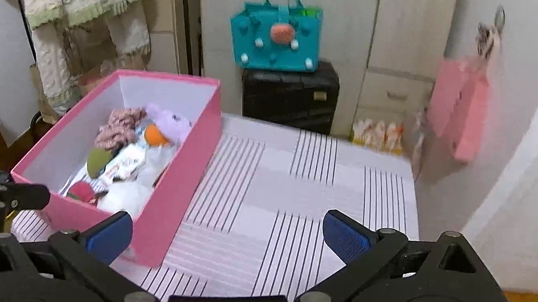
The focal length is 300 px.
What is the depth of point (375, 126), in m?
1.23
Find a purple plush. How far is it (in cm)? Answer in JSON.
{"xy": [174, 126], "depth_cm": 41.2}
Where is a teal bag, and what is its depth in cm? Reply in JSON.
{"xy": [272, 36], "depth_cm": 89.9}
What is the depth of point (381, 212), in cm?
39.1
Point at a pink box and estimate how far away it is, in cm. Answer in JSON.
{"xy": [61, 151], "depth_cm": 39.4}
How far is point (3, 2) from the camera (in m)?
1.03
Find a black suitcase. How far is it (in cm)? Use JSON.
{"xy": [296, 99], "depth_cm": 100.9}
